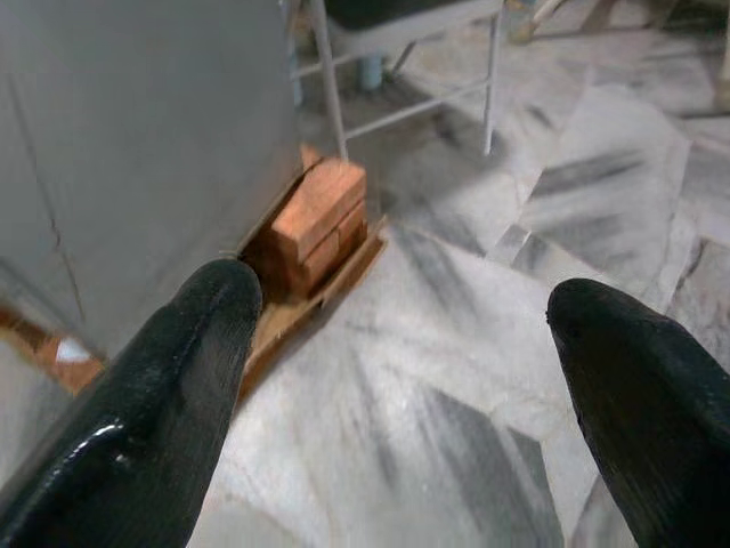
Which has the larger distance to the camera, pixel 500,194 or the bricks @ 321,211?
pixel 500,194
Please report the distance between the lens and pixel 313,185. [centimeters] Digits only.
83.3
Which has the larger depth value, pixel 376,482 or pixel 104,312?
pixel 376,482
